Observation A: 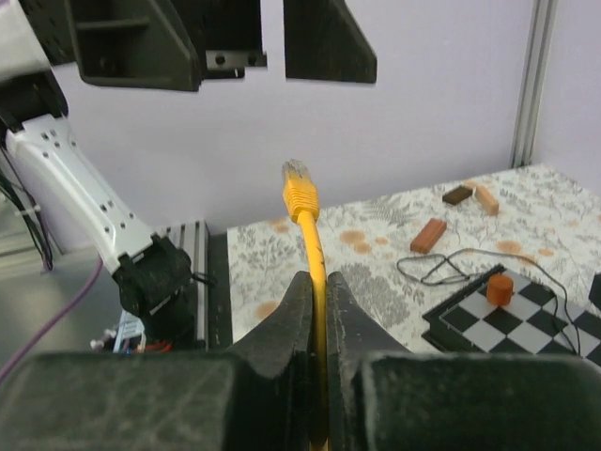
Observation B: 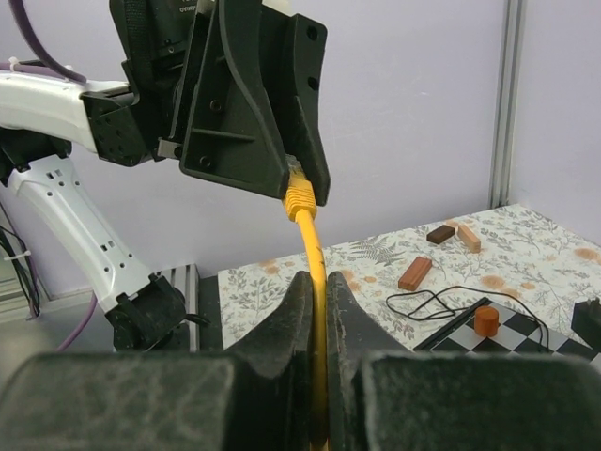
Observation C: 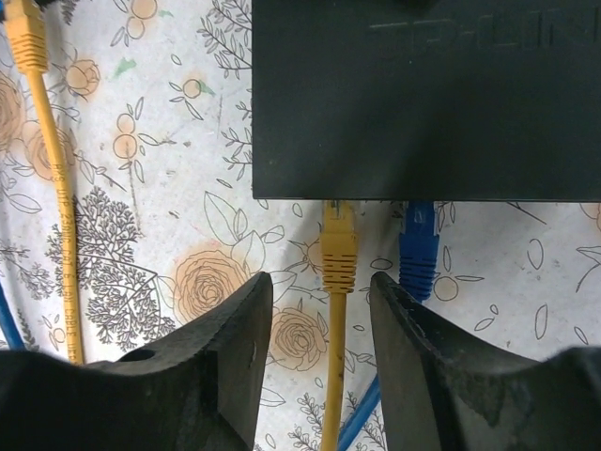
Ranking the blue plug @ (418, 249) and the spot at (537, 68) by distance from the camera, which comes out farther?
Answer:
the blue plug @ (418, 249)
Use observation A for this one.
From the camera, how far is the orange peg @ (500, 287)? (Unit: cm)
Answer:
48.9 centimeters
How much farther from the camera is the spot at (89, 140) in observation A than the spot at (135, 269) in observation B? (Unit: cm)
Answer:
22.4 centimeters
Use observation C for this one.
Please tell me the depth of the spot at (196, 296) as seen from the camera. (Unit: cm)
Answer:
18.3 centimeters
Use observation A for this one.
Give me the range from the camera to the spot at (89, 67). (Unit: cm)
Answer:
18.4 centimeters
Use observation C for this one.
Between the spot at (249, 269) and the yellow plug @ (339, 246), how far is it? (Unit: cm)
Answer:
4.9 centimeters
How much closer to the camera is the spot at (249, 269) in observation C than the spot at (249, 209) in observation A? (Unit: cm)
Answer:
69.6 centimeters
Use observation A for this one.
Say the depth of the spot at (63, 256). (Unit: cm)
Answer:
81.9 centimeters
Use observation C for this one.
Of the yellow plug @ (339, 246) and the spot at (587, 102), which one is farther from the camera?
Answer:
the yellow plug @ (339, 246)
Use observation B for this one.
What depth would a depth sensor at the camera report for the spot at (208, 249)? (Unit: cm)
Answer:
87.1 centimeters
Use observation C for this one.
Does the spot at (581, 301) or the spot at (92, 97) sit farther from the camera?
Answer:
the spot at (92, 97)
